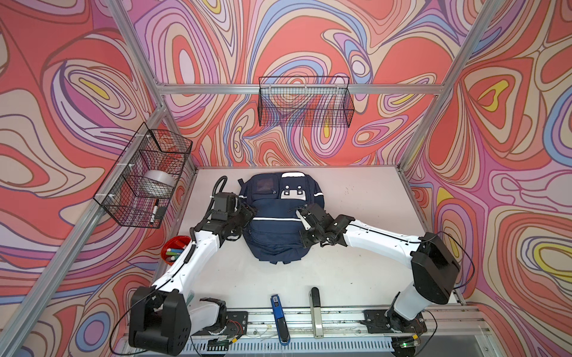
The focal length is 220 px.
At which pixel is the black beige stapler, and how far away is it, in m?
(314, 293), 0.762 m
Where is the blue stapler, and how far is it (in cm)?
(278, 312), 74.0 cm
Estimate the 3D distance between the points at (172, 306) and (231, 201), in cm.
32.7
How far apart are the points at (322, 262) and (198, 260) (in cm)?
54.3
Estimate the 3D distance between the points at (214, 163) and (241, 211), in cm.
61.1
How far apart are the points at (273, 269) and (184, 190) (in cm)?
66.5
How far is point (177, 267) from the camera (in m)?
0.468
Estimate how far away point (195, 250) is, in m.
0.510
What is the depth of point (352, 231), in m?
0.566
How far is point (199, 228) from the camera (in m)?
0.578
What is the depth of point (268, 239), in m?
0.868
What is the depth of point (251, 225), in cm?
85.4
